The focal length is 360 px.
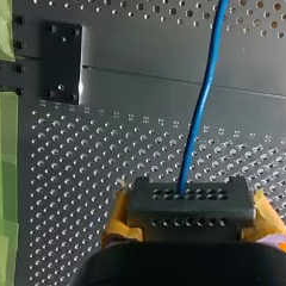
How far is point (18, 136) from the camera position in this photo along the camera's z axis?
0.519 metres

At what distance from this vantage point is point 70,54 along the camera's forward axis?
1.542 feet

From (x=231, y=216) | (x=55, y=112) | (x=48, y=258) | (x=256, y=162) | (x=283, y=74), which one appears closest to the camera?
(x=231, y=216)

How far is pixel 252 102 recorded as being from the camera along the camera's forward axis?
0.437 metres

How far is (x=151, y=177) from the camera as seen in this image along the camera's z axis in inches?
19.31

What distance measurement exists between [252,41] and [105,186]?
10.73 inches

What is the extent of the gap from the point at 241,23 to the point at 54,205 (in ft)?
1.169

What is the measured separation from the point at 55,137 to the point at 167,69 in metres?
0.180

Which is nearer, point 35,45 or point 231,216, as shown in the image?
point 231,216

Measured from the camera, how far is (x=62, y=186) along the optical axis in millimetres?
525

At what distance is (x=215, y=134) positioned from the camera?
0.457 metres

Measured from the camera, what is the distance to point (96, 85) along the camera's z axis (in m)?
0.477

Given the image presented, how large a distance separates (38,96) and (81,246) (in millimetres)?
223

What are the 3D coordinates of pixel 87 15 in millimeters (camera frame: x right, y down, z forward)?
(-67, -155, 457)

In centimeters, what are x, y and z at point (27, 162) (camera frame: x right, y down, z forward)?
(-16.0, 2.8, 52.6)

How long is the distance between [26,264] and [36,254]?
2.5cm

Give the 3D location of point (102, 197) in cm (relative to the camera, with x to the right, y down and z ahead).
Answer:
(-5.6, 7.7, 51.4)

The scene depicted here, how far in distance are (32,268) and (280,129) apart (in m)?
0.423

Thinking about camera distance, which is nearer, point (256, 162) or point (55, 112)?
point (256, 162)

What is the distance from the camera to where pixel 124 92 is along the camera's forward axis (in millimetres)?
471

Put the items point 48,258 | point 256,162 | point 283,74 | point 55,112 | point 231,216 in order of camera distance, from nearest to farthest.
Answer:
point 231,216
point 283,74
point 256,162
point 55,112
point 48,258

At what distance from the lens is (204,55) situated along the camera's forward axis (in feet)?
1.433
